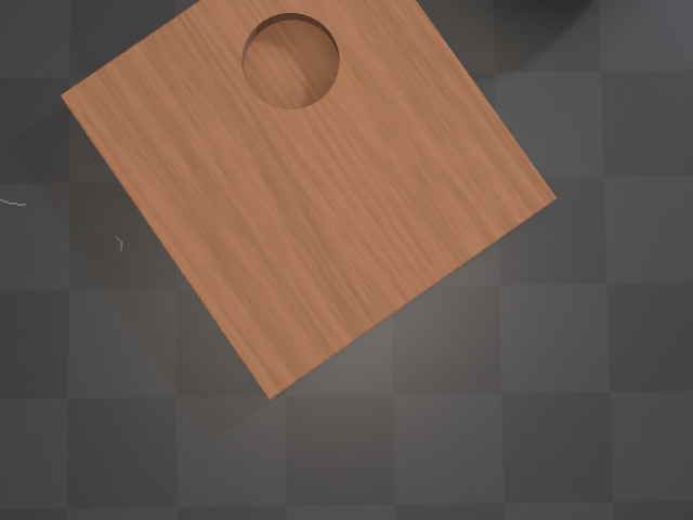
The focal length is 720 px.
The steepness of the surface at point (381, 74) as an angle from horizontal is 0°.
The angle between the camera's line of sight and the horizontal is 87°.
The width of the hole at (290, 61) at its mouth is 0.039 metres.
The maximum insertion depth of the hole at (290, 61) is 0.007 metres.
